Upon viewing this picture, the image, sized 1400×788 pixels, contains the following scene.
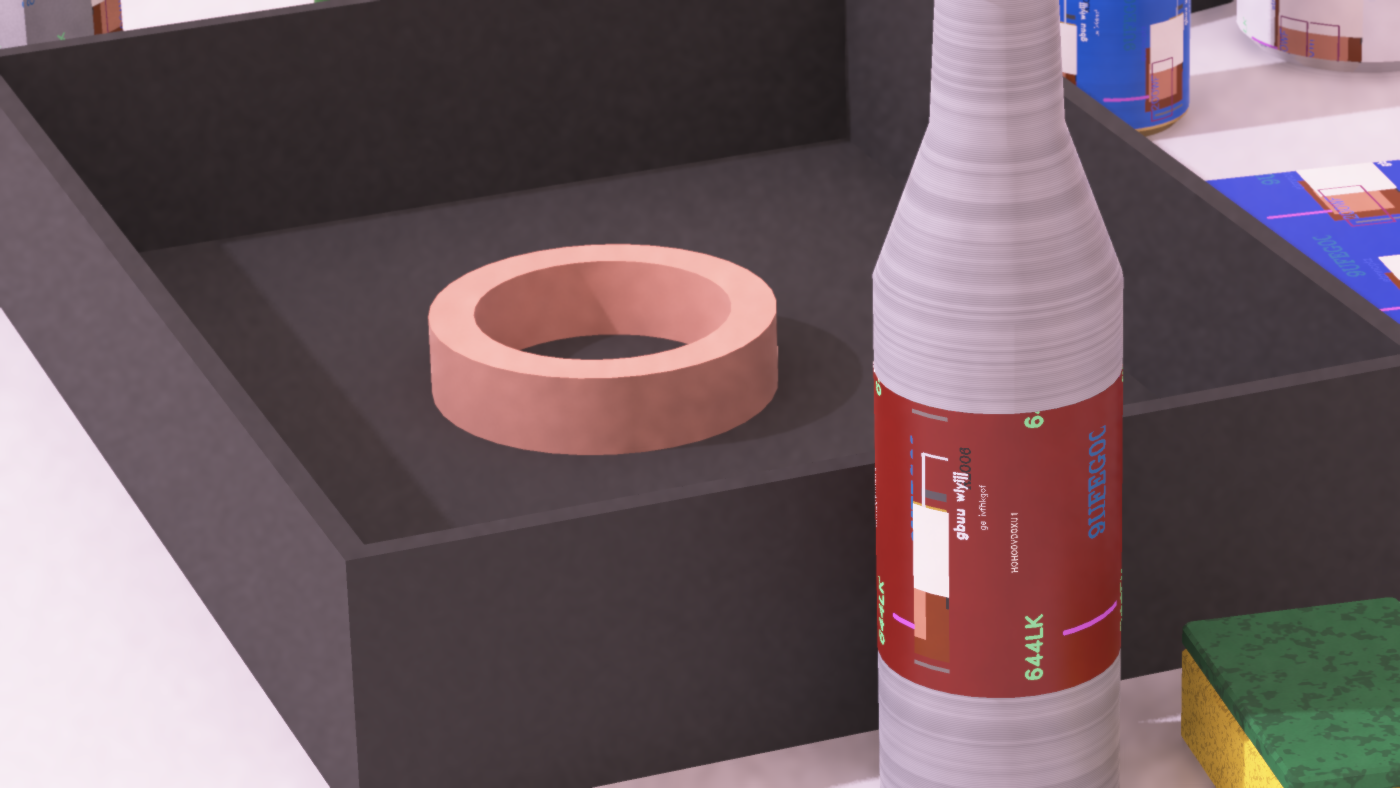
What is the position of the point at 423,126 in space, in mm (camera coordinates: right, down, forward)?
(-89, -86, 1622)

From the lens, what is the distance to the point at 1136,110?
65.83 inches

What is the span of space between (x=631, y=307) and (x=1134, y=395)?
0.518 ft

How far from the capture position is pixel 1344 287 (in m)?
1.36

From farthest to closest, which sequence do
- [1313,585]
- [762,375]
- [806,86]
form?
[806,86]
[762,375]
[1313,585]

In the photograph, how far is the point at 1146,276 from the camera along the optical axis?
4.821 ft

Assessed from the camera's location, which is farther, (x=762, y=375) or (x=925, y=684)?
(x=762, y=375)

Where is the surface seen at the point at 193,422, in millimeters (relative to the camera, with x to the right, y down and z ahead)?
(-135, 8, 1348)

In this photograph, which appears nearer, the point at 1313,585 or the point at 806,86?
the point at 1313,585

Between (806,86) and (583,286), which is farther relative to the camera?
(806,86)

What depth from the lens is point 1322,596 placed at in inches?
52.35

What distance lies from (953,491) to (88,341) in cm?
35.0

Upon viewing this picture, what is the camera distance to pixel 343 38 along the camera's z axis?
63.03 inches

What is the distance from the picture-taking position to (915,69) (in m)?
1.61

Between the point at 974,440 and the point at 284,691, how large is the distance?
21.3cm

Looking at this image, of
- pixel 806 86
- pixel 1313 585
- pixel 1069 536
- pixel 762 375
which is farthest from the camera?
pixel 806 86

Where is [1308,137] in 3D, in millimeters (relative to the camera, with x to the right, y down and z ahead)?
(202, -85, 1677)

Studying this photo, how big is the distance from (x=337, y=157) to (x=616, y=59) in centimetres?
9.8

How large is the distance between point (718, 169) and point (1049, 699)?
46.4 centimetres

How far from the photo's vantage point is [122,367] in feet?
4.66

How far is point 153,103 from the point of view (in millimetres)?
1586

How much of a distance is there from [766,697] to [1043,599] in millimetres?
97

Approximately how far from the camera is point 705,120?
1659mm
